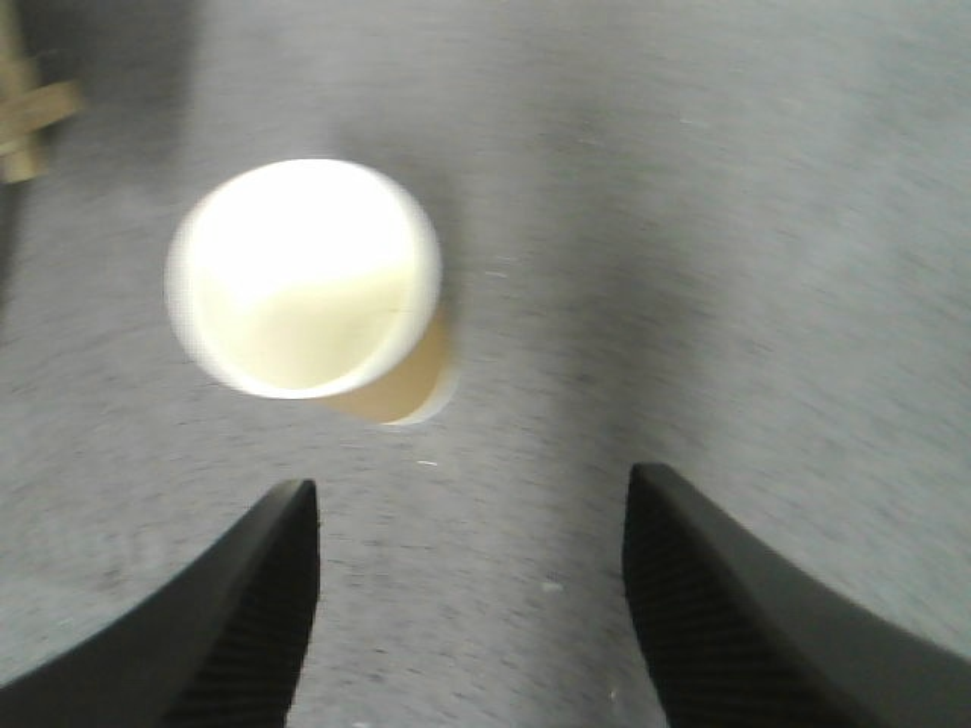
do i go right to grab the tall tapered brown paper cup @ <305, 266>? nope
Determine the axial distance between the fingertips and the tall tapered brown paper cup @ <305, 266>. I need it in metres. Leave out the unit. 0.178
